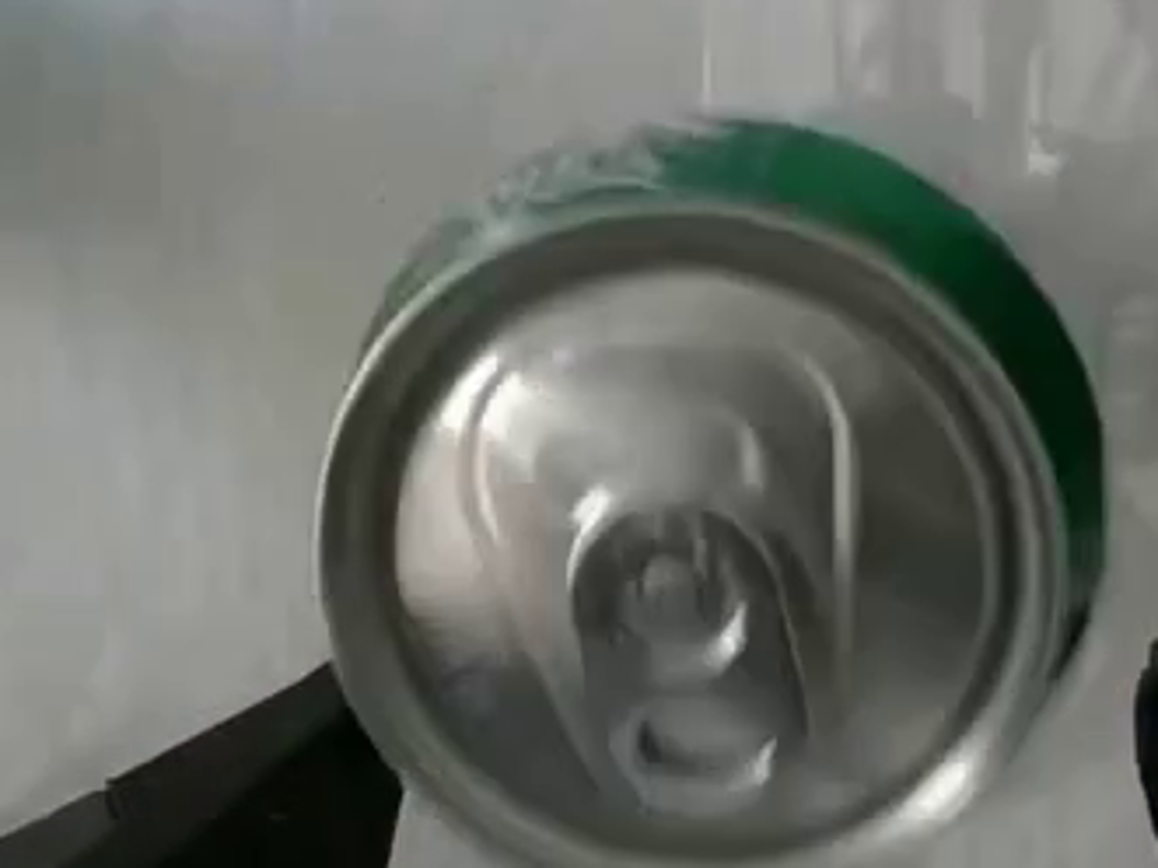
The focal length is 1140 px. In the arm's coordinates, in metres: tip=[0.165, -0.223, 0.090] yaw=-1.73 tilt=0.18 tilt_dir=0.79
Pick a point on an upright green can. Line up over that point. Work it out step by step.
Upright green can: pixel (701, 516)
Spot straight below the gripper: (777, 706)
Error right in the image ≈ -0.004 m
Error up in the image ≈ 0.026 m
Image right, in the arm's axes = (cos(yaw), sin(yaw)) = (cos(-1.73), sin(-1.73)) = (-0.159, -0.987)
Image up, in the arm's axes = (-sin(yaw), cos(yaw)) = (0.987, -0.159)
Move = error right × image right + error up × image up = -0.004 × (-0.159, -0.987) + 0.026 × (0.987, -0.159) = (0.026, 0.000) m
Target = tip + move = (0.165, -0.223) + (0.026, 0.000) = (0.191, -0.223) m
Length of the move = √(0.026² + 0.000²) = 0.026 m
Lined up to begin with (within 0.02 m)? 0.026 ≥ 0.02, so no
